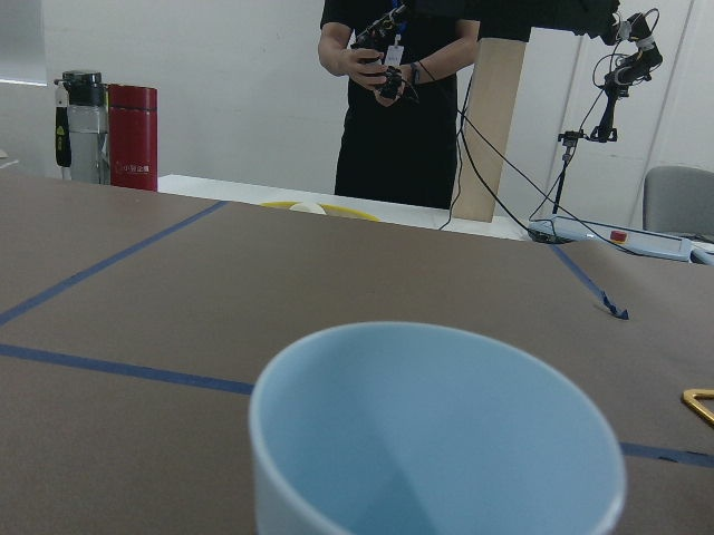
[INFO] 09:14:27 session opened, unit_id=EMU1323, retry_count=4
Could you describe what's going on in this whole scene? A pale blue, open-topped container sits close to the camera on a brown surface marked with strips of blue tape. Behind it, a person in black clothes stands holding a dark device, with two drink containers off to the left. On the right there are trailing cables, a black mechanical arm and a grey chair against white walls.
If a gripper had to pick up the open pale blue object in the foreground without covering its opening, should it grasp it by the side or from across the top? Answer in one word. Side
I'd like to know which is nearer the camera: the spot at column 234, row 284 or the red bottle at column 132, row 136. spot at column 234, row 284
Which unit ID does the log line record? The log line records the unit ID EMU1323.
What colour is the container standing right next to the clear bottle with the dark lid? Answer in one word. Red
